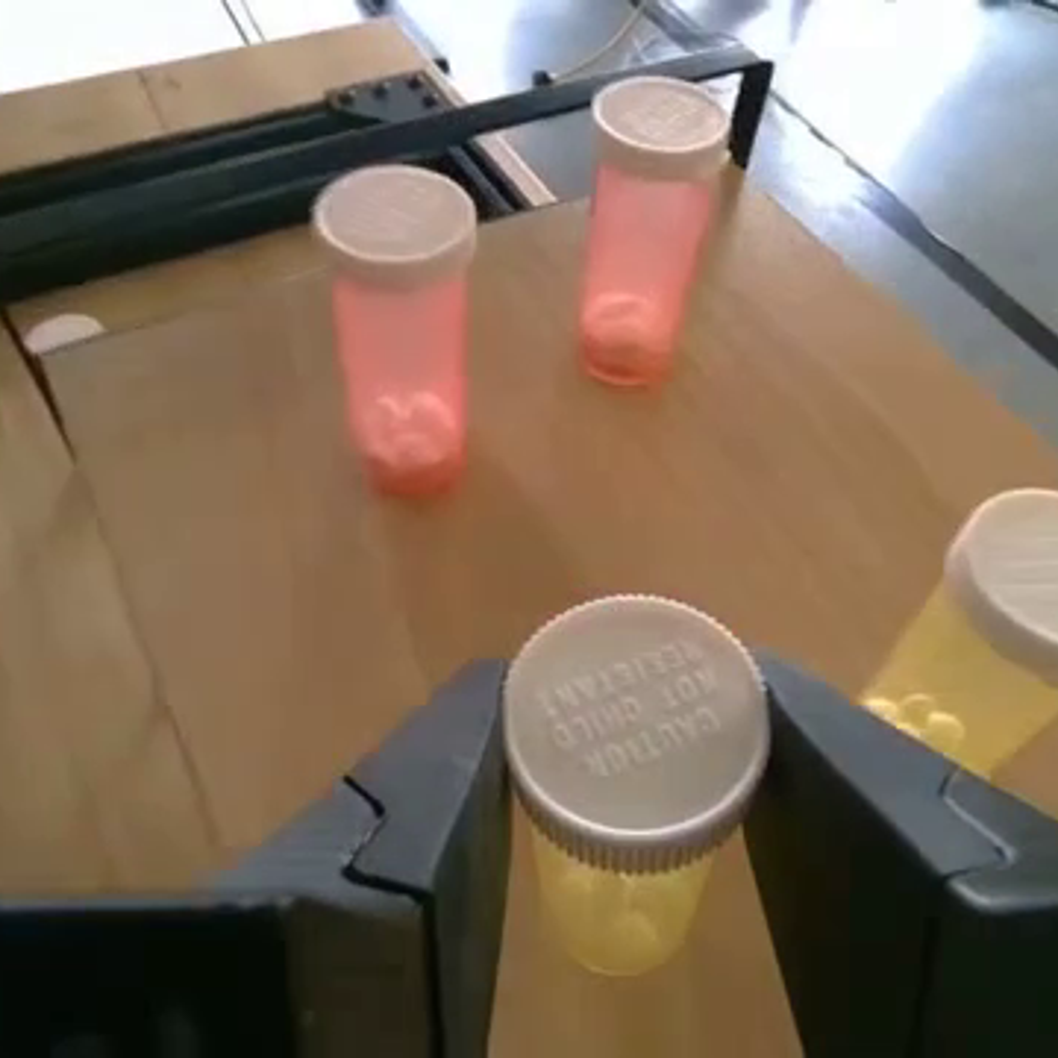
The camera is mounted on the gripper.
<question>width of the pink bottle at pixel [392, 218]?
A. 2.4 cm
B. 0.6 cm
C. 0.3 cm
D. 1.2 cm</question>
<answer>A</answer>
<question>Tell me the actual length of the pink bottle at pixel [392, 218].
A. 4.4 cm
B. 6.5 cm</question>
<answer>B</answer>
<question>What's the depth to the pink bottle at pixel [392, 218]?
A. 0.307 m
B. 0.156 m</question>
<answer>B</answer>
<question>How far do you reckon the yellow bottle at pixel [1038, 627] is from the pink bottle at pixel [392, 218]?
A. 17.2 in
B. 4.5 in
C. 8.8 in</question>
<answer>B</answer>
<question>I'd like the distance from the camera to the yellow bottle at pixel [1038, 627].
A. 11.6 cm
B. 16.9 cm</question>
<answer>A</answer>
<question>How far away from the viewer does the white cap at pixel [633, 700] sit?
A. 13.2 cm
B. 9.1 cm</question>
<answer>B</answer>
